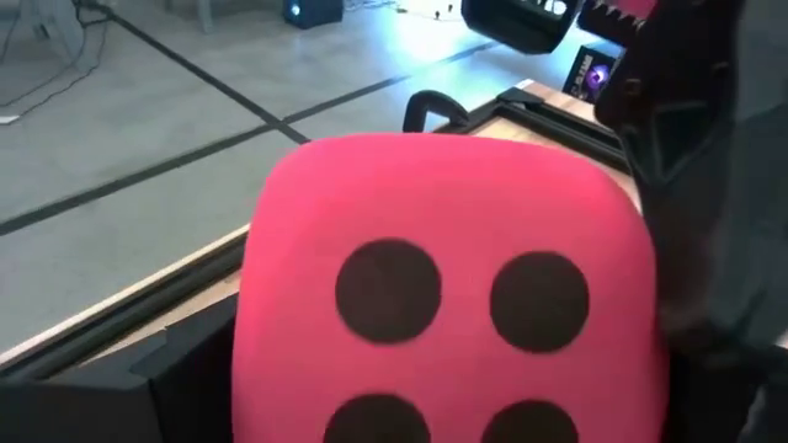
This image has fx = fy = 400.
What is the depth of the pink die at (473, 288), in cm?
7.1
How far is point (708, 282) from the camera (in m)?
0.06
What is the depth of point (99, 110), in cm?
209.7
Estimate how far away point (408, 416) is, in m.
0.07
